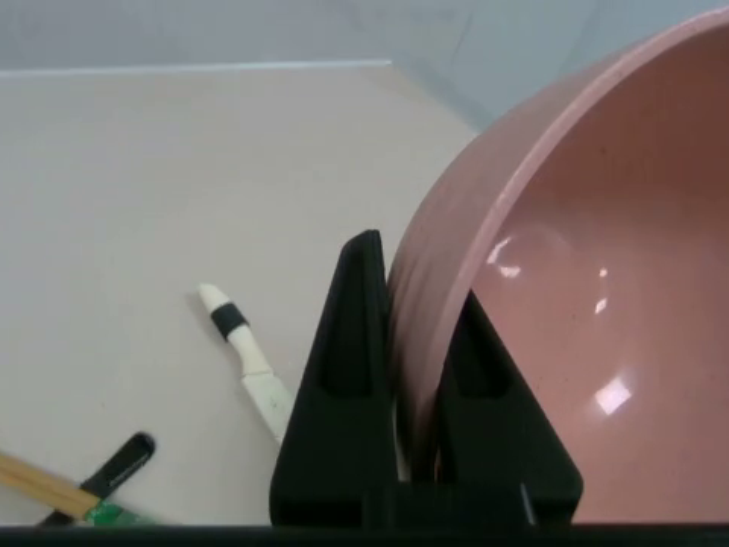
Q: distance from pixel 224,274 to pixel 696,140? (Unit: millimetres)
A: Around 378mm, point to point.
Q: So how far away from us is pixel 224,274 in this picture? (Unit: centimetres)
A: That's 44.1cm.
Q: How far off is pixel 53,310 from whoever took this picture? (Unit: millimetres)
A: Roughly 371mm.
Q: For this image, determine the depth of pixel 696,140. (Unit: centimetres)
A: 12.9cm from the camera.
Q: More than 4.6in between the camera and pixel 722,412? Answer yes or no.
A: Yes
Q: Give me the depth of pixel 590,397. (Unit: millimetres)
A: 159mm.
